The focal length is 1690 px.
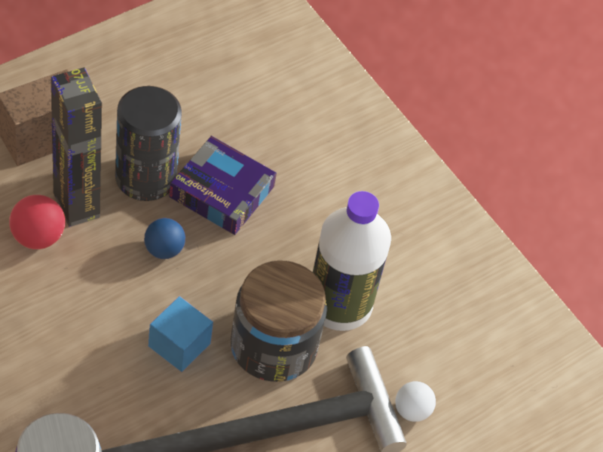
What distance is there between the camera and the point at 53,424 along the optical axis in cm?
147.3

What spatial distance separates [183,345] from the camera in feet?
5.441

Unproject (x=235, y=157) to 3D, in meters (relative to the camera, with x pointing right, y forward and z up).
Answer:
(-0.071, 1.816, 0.073)

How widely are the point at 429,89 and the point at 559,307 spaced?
1.114m

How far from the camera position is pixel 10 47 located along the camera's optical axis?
280.5cm

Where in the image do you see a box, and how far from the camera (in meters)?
(76, 145), 1.664 meters

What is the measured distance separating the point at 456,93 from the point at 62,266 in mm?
1247

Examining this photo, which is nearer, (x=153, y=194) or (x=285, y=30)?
(x=153, y=194)

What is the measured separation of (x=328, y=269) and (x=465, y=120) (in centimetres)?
120.6

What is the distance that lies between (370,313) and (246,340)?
0.161m

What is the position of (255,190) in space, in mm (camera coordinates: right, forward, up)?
(-49, 1794, 37)

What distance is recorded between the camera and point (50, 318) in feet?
5.614

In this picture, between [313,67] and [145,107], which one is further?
[313,67]

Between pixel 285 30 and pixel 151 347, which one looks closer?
pixel 151 347

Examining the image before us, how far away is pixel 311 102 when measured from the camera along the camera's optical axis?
6.258 feet

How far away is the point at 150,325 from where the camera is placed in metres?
1.670

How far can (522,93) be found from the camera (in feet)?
9.415

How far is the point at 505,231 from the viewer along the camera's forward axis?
270.1 cm
